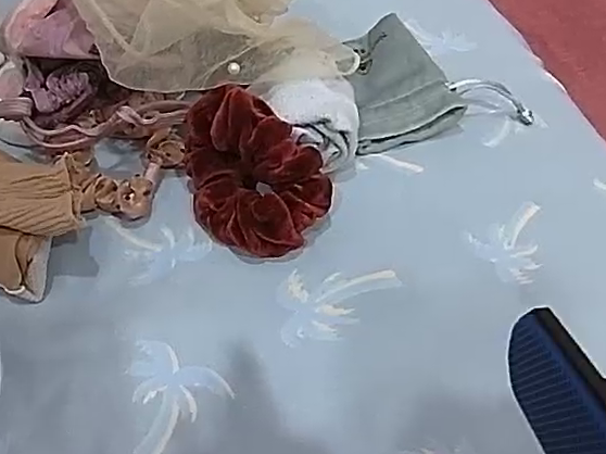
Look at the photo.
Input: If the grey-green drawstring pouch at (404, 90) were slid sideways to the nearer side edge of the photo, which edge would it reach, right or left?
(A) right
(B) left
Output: (A) right
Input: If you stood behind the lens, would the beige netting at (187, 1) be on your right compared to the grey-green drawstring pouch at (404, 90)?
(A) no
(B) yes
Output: (A) no
